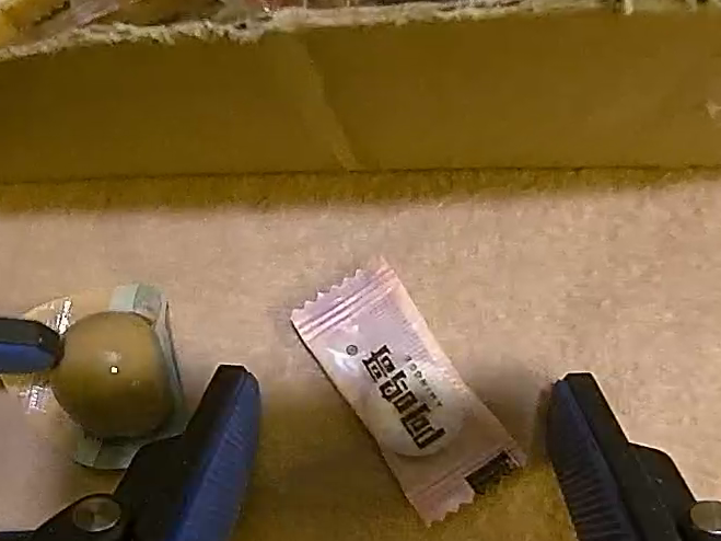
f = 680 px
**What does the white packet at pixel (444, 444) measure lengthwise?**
0.048 metres

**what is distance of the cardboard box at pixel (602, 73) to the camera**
0.094 metres

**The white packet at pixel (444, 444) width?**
0.020 metres

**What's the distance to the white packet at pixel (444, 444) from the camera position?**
0.119 metres

